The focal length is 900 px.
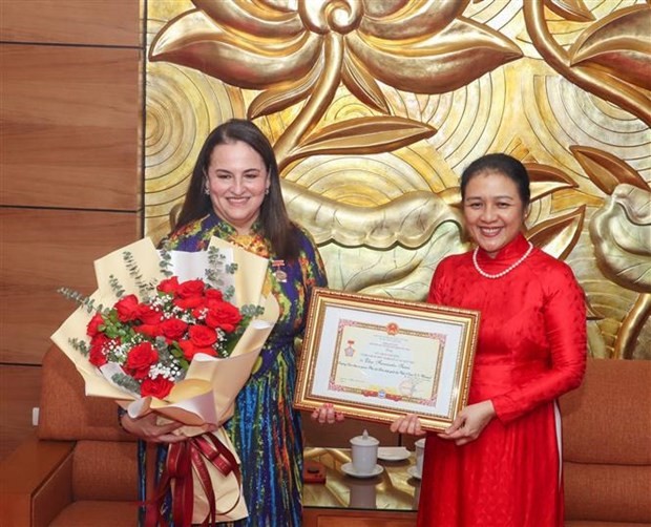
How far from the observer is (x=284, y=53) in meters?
3.09

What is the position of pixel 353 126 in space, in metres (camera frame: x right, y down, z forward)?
(0.10, -0.47, 3.12)

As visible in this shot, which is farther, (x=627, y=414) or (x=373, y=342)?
(x=627, y=414)

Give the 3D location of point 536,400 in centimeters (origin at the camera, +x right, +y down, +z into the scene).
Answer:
(47, 31, 201)

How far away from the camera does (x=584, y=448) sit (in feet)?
9.38

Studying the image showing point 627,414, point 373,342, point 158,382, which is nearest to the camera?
point 158,382

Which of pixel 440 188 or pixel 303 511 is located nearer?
pixel 303 511

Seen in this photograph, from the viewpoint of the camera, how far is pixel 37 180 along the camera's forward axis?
3182 mm

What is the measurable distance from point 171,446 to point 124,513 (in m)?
0.96

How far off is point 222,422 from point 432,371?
513mm

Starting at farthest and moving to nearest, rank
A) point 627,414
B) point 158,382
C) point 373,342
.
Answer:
1. point 627,414
2. point 373,342
3. point 158,382

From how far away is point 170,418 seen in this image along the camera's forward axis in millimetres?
1813

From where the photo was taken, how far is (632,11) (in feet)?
10.00

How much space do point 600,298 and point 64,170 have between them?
1931mm

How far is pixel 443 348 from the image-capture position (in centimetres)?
210

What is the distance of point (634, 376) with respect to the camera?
2922 mm

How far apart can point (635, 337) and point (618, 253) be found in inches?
12.0

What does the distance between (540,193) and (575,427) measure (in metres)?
0.81

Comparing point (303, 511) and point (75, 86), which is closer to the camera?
point (303, 511)

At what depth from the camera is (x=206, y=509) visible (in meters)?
1.96

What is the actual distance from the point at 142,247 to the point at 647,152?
195cm

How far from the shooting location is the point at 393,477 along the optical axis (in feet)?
8.60

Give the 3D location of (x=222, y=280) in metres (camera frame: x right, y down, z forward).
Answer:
(-0.22, 0.04, 1.88)
